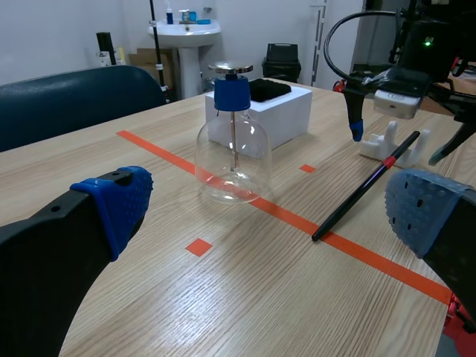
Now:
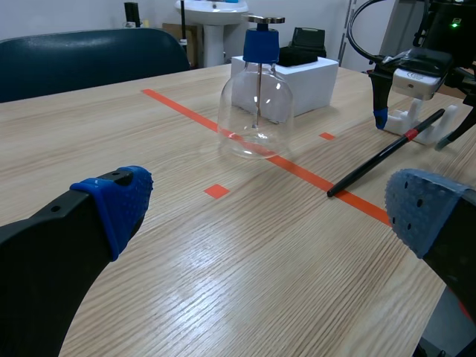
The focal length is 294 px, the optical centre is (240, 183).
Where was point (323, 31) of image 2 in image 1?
[295, 45]
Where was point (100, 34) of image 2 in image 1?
[70, 77]
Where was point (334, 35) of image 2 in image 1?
[306, 47]
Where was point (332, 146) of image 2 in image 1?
[313, 179]
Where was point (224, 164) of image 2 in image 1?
[205, 213]
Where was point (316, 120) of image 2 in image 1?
[295, 151]
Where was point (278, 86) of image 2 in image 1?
[252, 130]
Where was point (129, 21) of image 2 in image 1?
[102, 50]
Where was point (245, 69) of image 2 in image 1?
[218, 117]
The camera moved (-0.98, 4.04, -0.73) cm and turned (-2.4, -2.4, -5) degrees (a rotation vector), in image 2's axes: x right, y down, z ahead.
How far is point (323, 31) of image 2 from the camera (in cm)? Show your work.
Match in image 1: (295, 45)
Lens distortion: small
Without the rotation = (295, 45) rotated by (2.4, 2.4, 5) degrees = (322, 34)
Parallax in y = 34 - 31 = 3 px, too small to triangulate
Estimated depth ~ 232.3 cm
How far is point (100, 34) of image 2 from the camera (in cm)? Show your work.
Match in image 1: (70, 77)
Lens distortion: small
Without the rotation = (70, 77) rotated by (2.4, 2.4, 5) degrees = (94, 52)
Parallax in y = 52 - 34 = 18 px
Pixels from centre = 52 - 183 = -131 px
Depth = (focal length * move down - pixels from centre * move ahead) / parallax = (294 * 4.04 - (-131) * (-0.73)) / 18 = (1187.76 - 95.63) / 18 = 1092.13 / 18 = 60.7 cm
